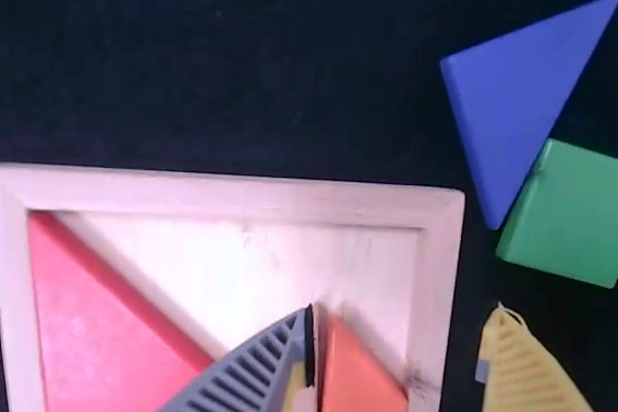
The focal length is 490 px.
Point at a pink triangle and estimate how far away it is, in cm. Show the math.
Location: (117, 359)
Edge pixels: (40, 343), (179, 329)
Apparent size = √((179 - 40)² + (343 - 329)²) = 140 px
Physical size ≈ 3.6 cm
Distance = focal length · physical size / apparent size = 490 · 3.6 / 140 = 12.6 cm
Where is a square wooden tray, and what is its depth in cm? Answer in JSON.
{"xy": [364, 250], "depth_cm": 13.6}
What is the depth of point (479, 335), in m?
0.146
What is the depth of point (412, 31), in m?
0.124
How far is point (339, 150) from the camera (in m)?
0.130
